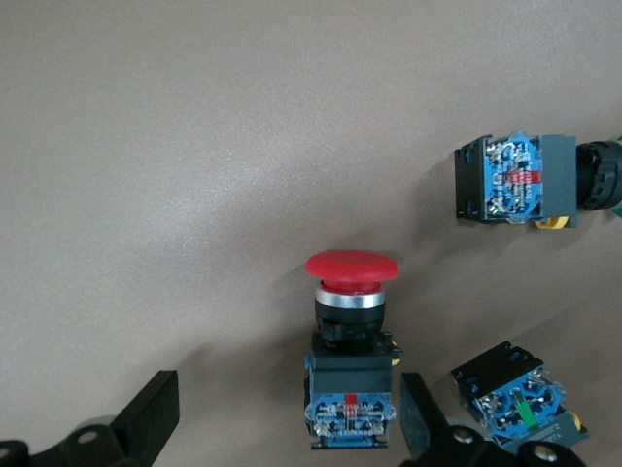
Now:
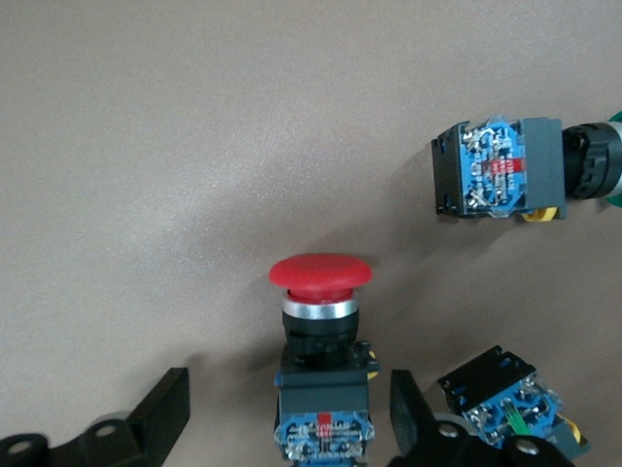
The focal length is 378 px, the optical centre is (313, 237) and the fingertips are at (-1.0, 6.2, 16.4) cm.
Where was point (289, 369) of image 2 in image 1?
[320, 353]
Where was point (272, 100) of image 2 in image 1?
[311, 107]
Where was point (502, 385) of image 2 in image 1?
[512, 376]
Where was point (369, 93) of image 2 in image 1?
[399, 105]
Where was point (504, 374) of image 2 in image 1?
[514, 366]
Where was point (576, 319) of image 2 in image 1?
[581, 319]
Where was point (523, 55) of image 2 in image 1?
[541, 76]
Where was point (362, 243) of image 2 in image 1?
[387, 242]
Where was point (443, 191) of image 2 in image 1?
[465, 197]
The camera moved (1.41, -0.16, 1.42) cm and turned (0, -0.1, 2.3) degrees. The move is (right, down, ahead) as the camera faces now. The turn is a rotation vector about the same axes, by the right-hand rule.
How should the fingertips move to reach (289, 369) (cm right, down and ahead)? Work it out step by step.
Same point in image 1: (320, 353)
Lens distortion: small
Without the rotation = (320, 353) rotated by (0, 0.1, -2.3) degrees = (325, 353)
Parallax in x = 325 − 289 = 36 px
Pixels from centre = 325 − 313 = 12 px
Depth = (focal length × move right − pixels from centre × move ahead) / parallax = (378 × 1.41 − 12 × 1.42) / 36 = (532.98 − 17.04) / 36 = 515.94 / 36 = 14.3 cm
Right of the camera = (x − centre x) × depth / focal length = (289 − 313) × 14.3 / 378 = -0.9 cm
Down from the camera = (y − centre y) × depth / focal length = (369 − 237) × 14.3 / 378 = 5.0 cm
From the fingertips = (right, down, depth) − fingertips = (-0.9, 5.0, 14.3) − (-1.0, 6.2, 16.4) = (0.1, -1.2, -2.1) cm
If I closed now, would that point be between the fingertips? maybe
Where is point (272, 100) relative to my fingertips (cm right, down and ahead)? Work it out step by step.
Same point in image 1: (311, 107)
Lens distortion: small
Without the rotation = (311, 107) rotated by (0, 0.1, -2.3) degrees = (306, 107)
Parallax in x = 306 − 272 = 34 px
Pixels from centre = 306 − 313 = -7 px
Depth = (focal length × move right − pixels from centre × move ahead) / parallax = (378 × 1.41 − (-7) × 1.42) / 34 = (532.98 − (-9.94)) / 34 = 542.92 / 34 = 16.0 cm
Right of the camera = (x − centre x) × depth / focal length = (272 − 313) × 16.0 / 378 = -1.7 cm
Down from the camera = (y − centre y) × depth / focal length = (100 − 237) × 16.0 / 378 = -5.8 cm
From the fingertips = (right, down, depth) − fingertips = (-1.7, -5.8, 16.0) − (-1.0, 6.2, 16.4) = (-0.7, -12.0, -0.4) cm
If I closed now, would that point be between the fingertips? no
